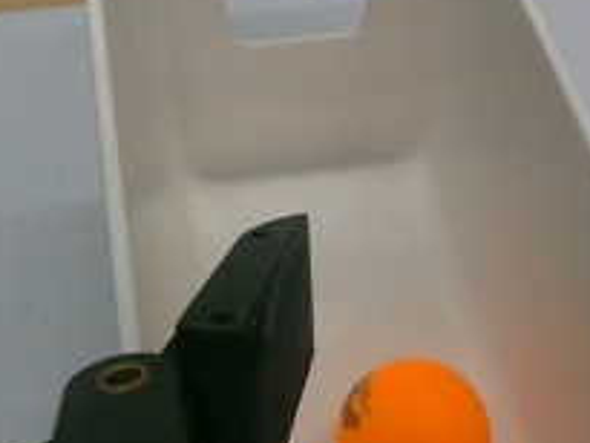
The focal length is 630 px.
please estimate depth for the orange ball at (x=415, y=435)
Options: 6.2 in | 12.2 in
6.2 in
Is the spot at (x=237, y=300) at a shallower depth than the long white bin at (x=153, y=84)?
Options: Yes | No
Yes
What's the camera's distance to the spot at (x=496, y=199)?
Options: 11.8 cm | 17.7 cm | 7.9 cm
17.7 cm
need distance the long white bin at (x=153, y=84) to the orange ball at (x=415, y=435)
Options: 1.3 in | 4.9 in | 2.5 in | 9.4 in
4.9 in
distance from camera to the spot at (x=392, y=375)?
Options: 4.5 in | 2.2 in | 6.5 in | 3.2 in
6.5 in
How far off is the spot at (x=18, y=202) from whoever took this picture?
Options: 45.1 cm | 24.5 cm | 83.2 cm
24.5 cm
